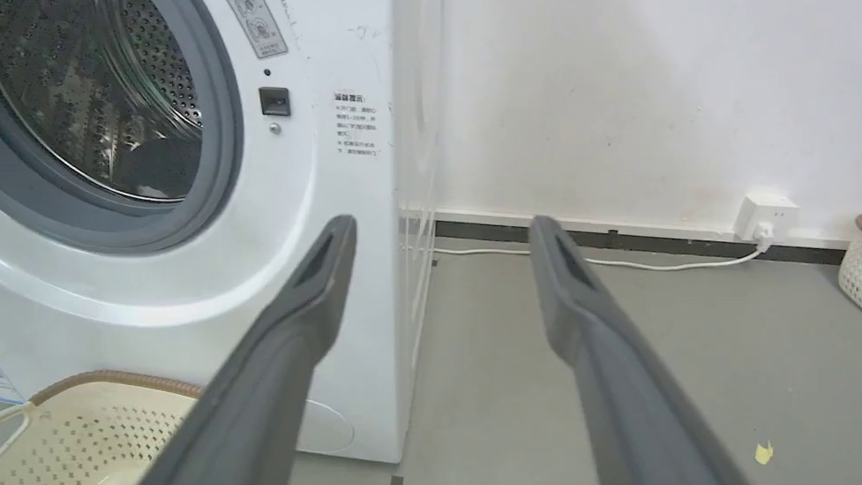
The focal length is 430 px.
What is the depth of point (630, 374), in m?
0.071
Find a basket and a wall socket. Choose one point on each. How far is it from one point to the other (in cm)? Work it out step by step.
Basket: pixel (89, 437), depth ≈ 50.6 cm
Wall socket: pixel (765, 214), depth ≈ 86.3 cm
Difference across the image ≈ 112.8 cm
Depth difference = 86.3 - 50.6 = 35.7 cm
Straight-line distance = √(difference across the image² + depth difference²) = √(112.8² + 35.7²) = 118.3 cm
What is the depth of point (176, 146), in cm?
55.9
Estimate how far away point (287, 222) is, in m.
0.382
